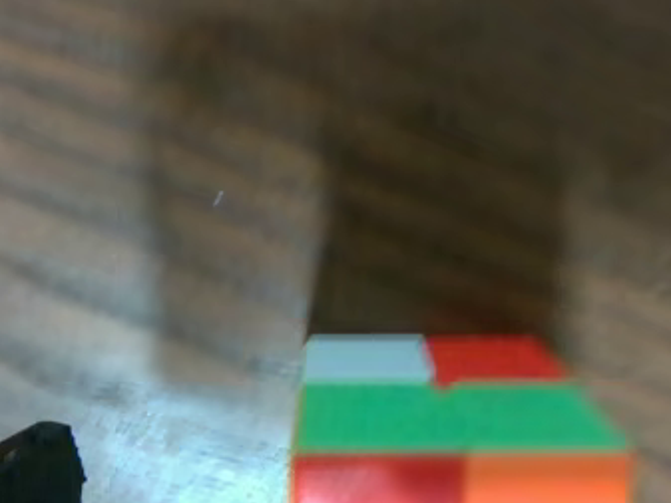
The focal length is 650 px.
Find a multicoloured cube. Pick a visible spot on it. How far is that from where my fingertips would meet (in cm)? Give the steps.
Where the fingertips would meet: pixel (369, 460), depth ~ 9.5 cm
Multicoloured cube: pixel (460, 462), depth ~ 8.9 cm
Forward = object depth - fingertip depth = 8.9 - 9.5 = -0.6 cm
Right of the fingertips ~ 1.3 cm
Down from the fingertips ~ -0.2 cm
Straight-line distance = sqrt(forward**2 + right**2 + down**2) = sqrt((-0.6)**2 + 1.3**2 + (-0.2)**2) = 1.4 cm
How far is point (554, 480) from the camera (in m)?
0.09
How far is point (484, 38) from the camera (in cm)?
13.0
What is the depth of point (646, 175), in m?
0.14
